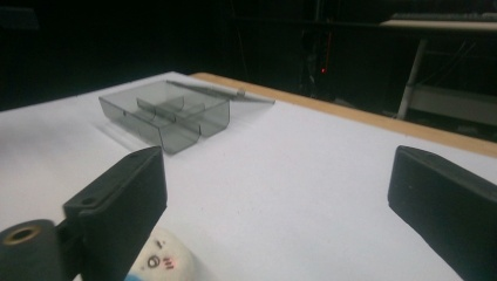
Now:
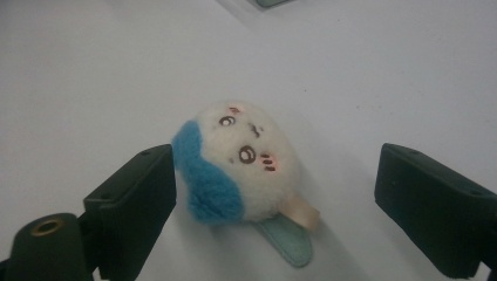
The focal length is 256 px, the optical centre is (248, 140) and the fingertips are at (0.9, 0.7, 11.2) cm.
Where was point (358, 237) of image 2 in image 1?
out of view
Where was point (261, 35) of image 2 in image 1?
[170, 174]
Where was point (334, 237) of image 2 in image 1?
out of view
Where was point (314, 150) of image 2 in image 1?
[209, 249]
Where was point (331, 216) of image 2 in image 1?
out of view
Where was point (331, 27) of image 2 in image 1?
[219, 160]
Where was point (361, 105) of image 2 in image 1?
[240, 210]
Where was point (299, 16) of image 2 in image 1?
[197, 156]
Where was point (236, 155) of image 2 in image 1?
[145, 264]
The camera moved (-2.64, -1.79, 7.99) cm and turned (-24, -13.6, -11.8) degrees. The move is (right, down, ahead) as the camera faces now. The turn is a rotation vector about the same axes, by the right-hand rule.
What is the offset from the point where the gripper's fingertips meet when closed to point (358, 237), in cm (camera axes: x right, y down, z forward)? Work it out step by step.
Match in image 1: out of view, so can't triangulate
Depth by eye ~ 11.9 cm
Right of the camera = (x - centre x) * depth / focal length = (358 - 248) * 11.9 / 256 = 5.1 cm
Down from the camera = (y - centre y) * depth / focal length = (237 - 140) * 11.9 / 256 = 4.5 cm
Offset = (right, down, depth) - fingertips = (5.1, 4.5, 11.9) - (0.9, 0.7, 11.2) = (4.2, 3.8, 0.7) cm
Would closing now pinch that exact spot? no
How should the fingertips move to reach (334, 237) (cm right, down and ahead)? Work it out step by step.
Match in image 1: out of view, so can't triangulate
Depth by eye ~ 11.9 cm
Right of the camera = (x - centre x) * depth / focal length = (334 - 248) * 11.9 / 256 = 4.0 cm
Down from the camera = (y - centre y) * depth / focal length = (237 - 140) * 11.9 / 256 = 4.5 cm
Offset = (right, down, depth) - fingertips = (4.0, 4.5, 11.9) - (0.9, 0.7, 11.2) = (3.1, 3.8, 0.7) cm
Would closing now pinch that exact spot? no
